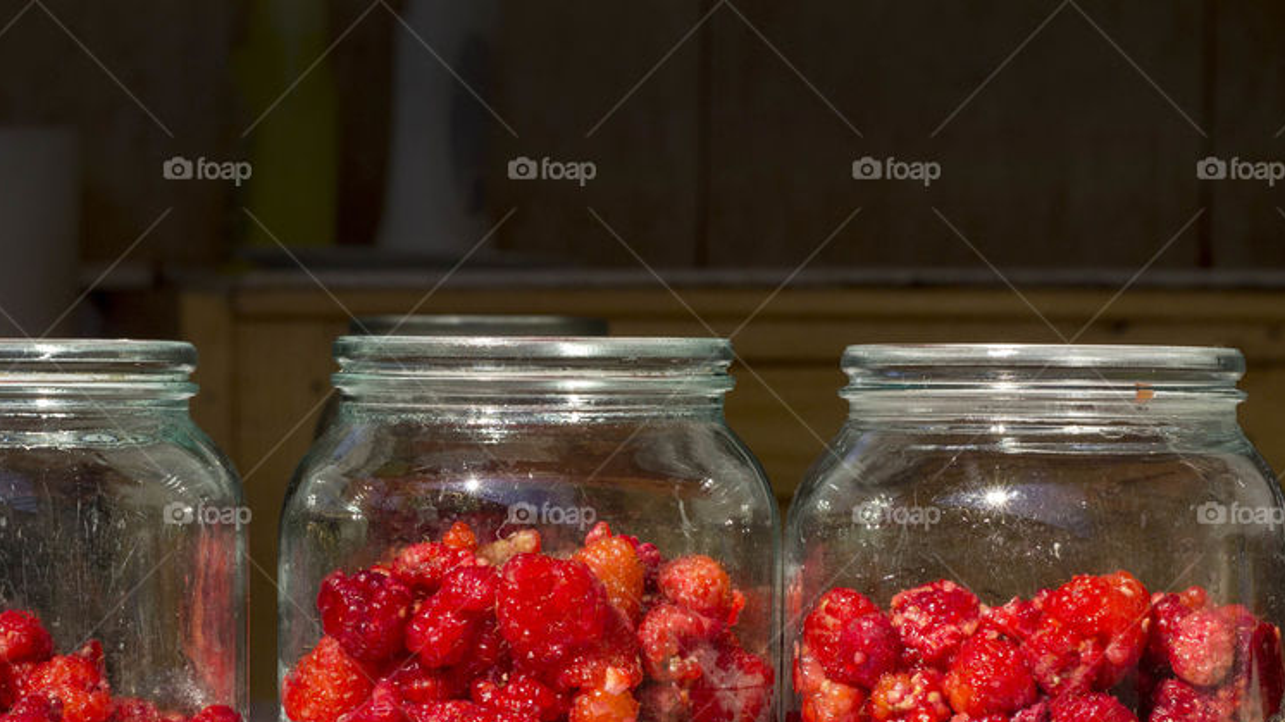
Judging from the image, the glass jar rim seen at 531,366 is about 0.082 m long.
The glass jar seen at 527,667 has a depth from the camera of 0.640 m.
